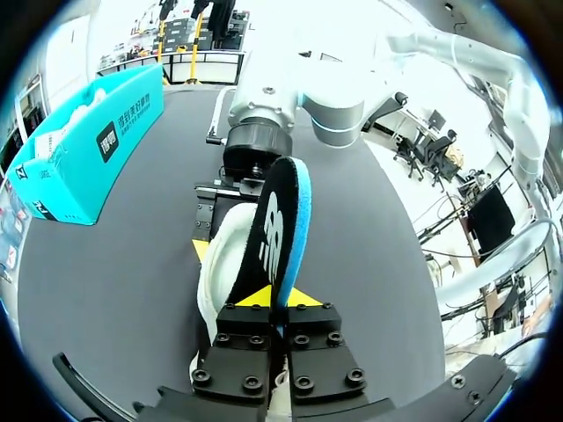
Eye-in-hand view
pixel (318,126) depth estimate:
304 millimeters
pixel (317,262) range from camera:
272 millimeters
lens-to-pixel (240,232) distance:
170 millimeters
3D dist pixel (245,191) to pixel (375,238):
269 millimeters
